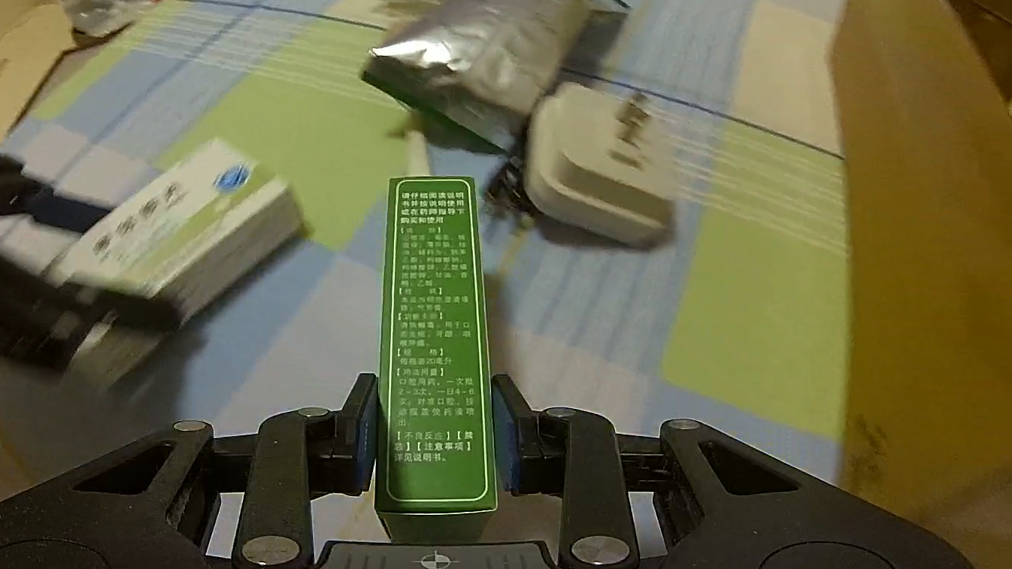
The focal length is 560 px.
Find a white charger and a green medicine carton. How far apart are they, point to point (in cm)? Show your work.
White charger: at (601, 162), depth ≈ 21.6 cm
Green medicine carton: at (434, 488), depth ≈ 11.6 cm
Gap across the image ≈ 11.0 cm
Depth gap = 21.6 − 11.6 = 10.0 cm
Distance = √(gap across the image² + depth gap²) = √(11.0² + 10.0²) = 14.9 cm
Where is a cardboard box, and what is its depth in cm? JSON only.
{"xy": [910, 291], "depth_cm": 14.5}
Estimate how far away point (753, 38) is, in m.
0.326
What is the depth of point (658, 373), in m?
0.201
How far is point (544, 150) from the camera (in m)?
0.227
